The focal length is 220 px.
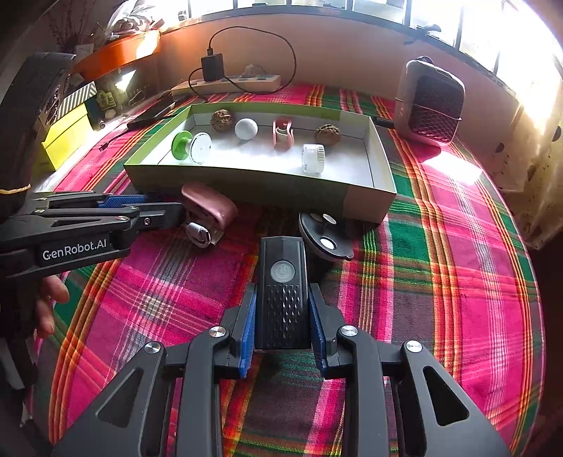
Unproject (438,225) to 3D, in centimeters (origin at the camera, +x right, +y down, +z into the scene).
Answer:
(15.3, -1.0, 16.7)

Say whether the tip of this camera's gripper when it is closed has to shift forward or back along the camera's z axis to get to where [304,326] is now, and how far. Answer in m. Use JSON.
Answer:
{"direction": "back", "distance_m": 0.034}

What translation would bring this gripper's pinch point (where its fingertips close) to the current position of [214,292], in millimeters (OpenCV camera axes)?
(-43, 0, 3)

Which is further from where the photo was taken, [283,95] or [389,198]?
[283,95]

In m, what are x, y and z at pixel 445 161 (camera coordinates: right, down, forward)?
(0.256, -0.115, 0.247)

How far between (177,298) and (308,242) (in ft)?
0.304

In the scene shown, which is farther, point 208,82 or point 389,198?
point 208,82

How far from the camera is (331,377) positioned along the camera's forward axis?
0.064 metres

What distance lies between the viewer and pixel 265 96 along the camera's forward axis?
0.354 m

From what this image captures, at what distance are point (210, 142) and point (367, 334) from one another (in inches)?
8.65

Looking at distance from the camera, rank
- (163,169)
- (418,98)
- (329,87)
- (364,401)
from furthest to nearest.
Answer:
(329,87) → (418,98) → (163,169) → (364,401)

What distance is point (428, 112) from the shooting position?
22.0 cm

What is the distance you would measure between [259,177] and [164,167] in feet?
0.276

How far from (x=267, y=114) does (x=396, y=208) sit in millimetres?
191

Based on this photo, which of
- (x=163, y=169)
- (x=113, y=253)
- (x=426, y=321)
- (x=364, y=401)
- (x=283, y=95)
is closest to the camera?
(x=364, y=401)

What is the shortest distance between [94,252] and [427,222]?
241 millimetres

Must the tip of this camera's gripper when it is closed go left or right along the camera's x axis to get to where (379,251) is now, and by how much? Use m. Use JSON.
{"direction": "right", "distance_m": 0.073}

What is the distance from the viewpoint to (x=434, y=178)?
214 millimetres

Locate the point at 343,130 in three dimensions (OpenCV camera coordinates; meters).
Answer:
(0.081, -0.134, 0.244)

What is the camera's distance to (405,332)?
0.114m

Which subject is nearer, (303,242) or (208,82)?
(303,242)

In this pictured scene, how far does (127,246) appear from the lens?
86 mm

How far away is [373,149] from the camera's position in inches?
7.99

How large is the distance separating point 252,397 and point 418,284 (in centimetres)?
13.4

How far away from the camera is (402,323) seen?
0.118 meters

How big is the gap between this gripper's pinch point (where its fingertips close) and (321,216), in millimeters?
61

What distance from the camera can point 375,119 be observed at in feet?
0.979
